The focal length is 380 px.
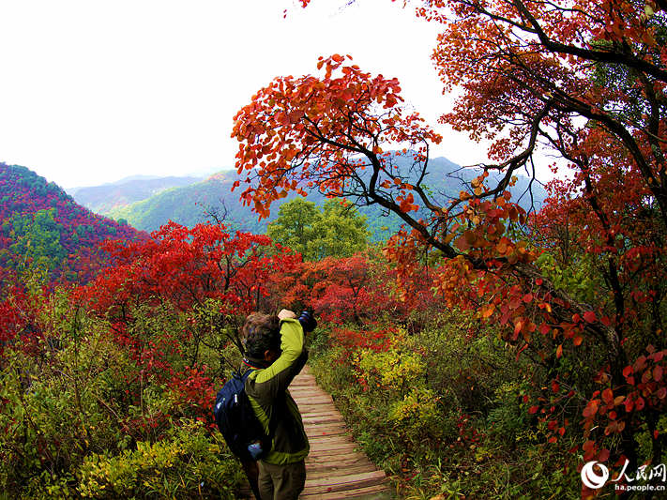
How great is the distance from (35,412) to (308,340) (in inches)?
349

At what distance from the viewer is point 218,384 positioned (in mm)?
4893

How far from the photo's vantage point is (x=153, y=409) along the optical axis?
3.79 metres

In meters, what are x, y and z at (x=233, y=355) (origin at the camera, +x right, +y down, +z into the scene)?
(-1.52, 1.60, 5.82)

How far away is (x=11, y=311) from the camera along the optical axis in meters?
5.74

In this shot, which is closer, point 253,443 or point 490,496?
point 253,443

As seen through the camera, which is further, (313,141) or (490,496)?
(490,496)

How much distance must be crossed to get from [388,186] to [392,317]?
695 cm

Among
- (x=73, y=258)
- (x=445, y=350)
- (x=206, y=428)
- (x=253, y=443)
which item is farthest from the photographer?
(x=73, y=258)

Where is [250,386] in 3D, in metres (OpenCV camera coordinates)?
(-0.47, 0.77, 2.17)

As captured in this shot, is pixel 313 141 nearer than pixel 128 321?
Yes

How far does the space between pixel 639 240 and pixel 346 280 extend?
319 inches

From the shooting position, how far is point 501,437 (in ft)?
13.3

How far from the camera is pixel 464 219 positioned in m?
2.16

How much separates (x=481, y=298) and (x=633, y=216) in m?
1.69

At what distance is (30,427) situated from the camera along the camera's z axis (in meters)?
3.41

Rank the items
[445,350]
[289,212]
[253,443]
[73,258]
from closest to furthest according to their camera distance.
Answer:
[253,443] → [445,350] → [289,212] → [73,258]

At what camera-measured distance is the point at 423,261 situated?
2610mm

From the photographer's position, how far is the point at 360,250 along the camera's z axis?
55.2 feet

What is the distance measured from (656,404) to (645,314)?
1.42 metres

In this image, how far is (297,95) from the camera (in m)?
2.09

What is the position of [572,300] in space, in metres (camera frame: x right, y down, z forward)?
(1.33, 0.28, 2.06)

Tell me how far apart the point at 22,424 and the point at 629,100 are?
22.9 feet
